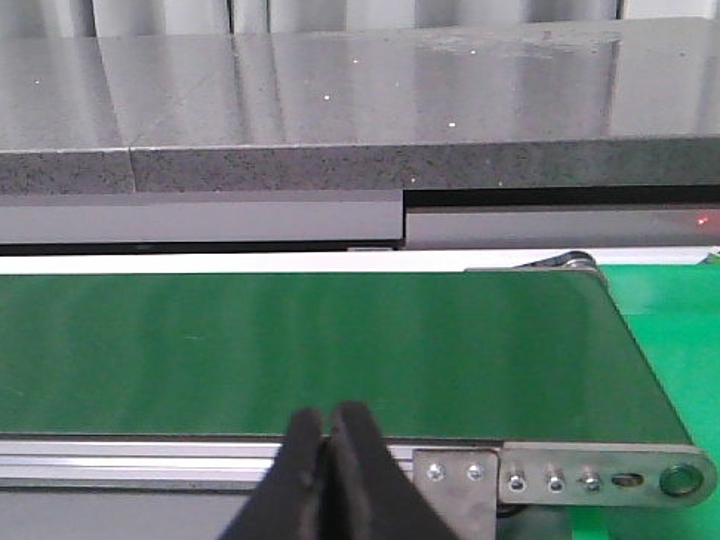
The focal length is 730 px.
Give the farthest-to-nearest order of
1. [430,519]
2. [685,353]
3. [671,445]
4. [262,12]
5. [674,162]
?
[262,12]
[674,162]
[685,353]
[671,445]
[430,519]

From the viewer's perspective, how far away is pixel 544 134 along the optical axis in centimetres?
57.8

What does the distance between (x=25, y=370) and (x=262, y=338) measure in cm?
11.4

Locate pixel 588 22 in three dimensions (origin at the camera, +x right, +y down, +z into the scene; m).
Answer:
(0.320, -0.346, 1.046)

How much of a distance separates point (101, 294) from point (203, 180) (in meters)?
0.195

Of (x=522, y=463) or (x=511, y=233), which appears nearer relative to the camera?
(x=522, y=463)

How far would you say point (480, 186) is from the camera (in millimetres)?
580

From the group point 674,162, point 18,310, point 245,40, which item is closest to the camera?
point 18,310

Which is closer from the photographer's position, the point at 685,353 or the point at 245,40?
the point at 685,353

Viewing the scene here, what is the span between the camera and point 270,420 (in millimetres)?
308

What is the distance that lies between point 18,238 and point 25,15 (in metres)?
0.654

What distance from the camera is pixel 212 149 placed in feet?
1.882

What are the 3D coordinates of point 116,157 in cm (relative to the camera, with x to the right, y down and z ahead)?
(-19.6, -9.0, 57.9)

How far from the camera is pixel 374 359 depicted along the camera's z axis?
1.139 ft

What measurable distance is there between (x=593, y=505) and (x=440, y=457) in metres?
0.062

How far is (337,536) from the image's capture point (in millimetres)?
94

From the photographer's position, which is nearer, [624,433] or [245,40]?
[624,433]

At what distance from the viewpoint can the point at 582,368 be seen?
1.110 feet

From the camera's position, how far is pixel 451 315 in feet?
1.258

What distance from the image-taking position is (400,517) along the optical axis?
0.081m

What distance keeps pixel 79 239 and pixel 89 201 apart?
0.040 m

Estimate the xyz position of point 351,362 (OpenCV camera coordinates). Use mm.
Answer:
(-4, 44, 346)

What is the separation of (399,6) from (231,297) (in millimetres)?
797
